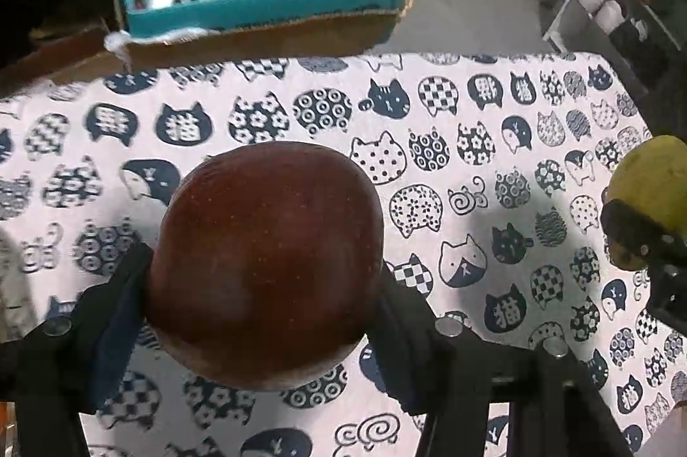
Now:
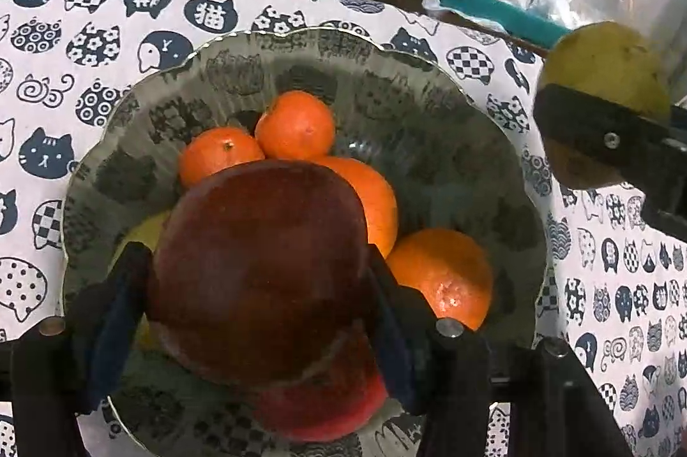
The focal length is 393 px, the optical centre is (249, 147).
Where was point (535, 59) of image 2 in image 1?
[160, 77]
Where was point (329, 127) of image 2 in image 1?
out of view
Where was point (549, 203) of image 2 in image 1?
hidden
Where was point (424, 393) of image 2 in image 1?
on the gripper
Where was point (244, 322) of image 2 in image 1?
moved
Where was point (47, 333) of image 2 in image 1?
on the gripper
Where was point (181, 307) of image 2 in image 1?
on the gripper
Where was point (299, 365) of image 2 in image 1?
on the gripper
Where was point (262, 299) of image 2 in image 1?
moved
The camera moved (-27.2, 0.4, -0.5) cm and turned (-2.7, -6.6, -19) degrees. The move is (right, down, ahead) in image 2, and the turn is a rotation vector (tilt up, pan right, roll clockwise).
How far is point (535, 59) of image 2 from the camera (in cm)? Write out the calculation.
Match in image 1: (160, 77)
Lens distortion: too large to triangulate
Depth ≈ 28.2 cm
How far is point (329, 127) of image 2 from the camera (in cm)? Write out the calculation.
Match in image 1: out of view, so can't triangulate
Depth ≈ 21.1 cm
